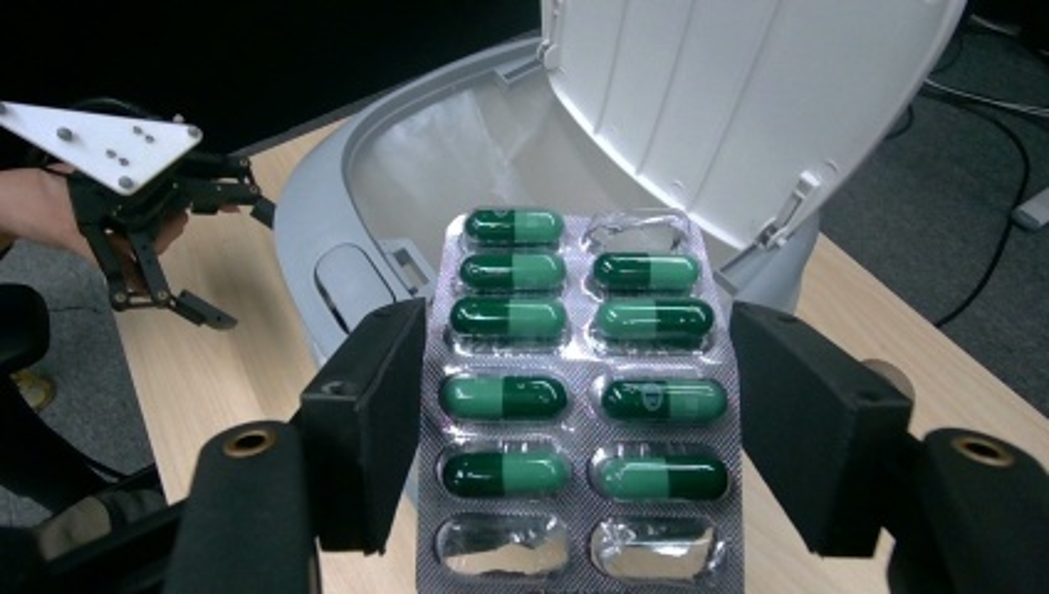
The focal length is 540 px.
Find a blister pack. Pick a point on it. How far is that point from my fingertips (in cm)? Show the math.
Where the fingertips would meet: pixel (566, 328), depth ≈ 11.2 cm
Blister pack: pixel (580, 498), depth ≈ 7.9 cm
Ahead = object depth − fingertip depth = 7.9 − 11.2 = -3.3 cm
Right of the fingertips ≈ 0.0 cm
Down from the fingertips ≈ 2.3 cm
Straight-line distance = √(ahead² + right² + down²) = √((-3.3)² + 0.0² + 2.3²) = 4.0 cm
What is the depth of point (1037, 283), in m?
1.231
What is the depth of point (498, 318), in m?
0.086
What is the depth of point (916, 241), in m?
1.297
